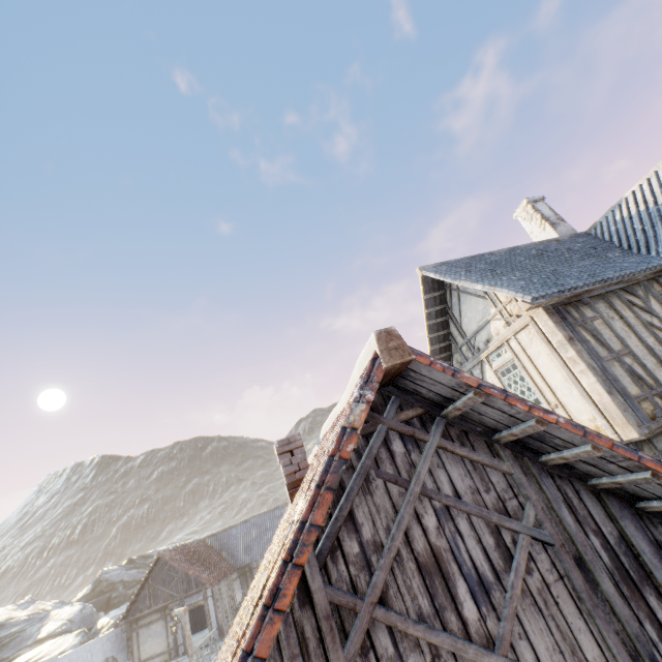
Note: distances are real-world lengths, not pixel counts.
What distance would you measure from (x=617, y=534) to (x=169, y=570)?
89.7ft

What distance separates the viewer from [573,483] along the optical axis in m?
3.04

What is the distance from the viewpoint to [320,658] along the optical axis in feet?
7.24

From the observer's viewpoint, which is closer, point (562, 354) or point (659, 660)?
point (659, 660)

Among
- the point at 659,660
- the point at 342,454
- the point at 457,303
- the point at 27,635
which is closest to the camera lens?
the point at 342,454

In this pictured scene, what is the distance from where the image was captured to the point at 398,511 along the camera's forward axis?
2.71 m

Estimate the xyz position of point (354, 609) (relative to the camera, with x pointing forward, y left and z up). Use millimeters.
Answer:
(2334, -164, -1966)

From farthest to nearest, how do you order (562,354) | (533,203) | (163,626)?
(163,626) > (533,203) > (562,354)

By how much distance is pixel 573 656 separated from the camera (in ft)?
7.89

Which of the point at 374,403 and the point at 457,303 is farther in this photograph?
the point at 457,303

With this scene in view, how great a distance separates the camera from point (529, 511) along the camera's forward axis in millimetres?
2834

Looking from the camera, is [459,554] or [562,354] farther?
[562,354]

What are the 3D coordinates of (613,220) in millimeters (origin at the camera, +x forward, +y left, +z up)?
(11055, -9448, 3679)

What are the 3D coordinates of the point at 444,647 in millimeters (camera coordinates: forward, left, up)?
(2305, -789, -2200)

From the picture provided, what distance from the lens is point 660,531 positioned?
2.94 m

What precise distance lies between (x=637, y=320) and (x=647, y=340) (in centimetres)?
54

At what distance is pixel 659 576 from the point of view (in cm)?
272

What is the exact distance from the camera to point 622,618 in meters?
2.54

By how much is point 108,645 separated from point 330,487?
28428 mm

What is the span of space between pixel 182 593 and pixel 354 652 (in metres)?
26.3

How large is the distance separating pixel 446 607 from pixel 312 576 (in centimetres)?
102

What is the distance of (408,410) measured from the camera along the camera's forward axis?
10.3ft

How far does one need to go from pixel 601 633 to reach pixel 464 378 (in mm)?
2137
